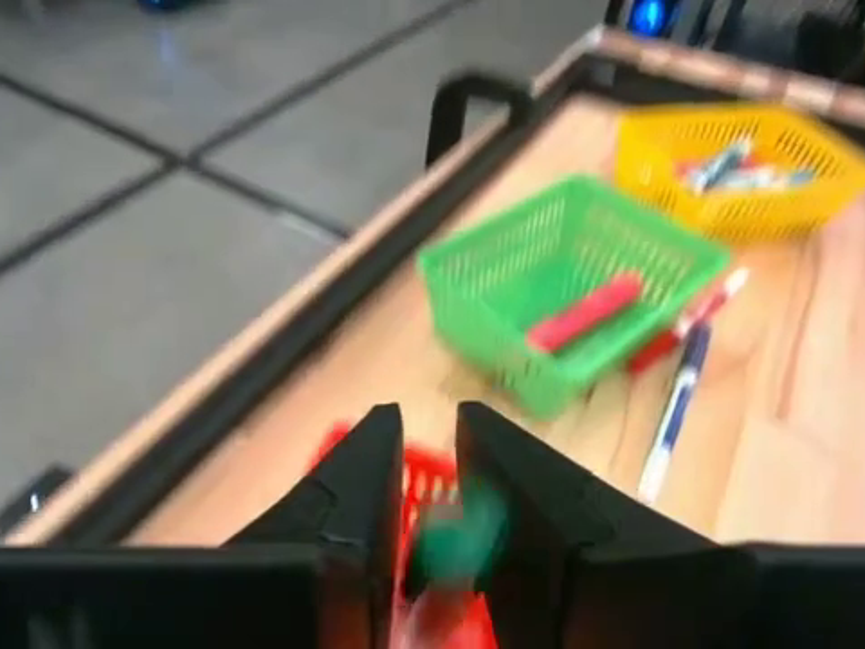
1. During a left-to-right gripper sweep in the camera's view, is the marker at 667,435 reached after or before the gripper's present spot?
After.
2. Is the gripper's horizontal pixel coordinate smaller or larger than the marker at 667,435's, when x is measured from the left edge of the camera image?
Smaller.
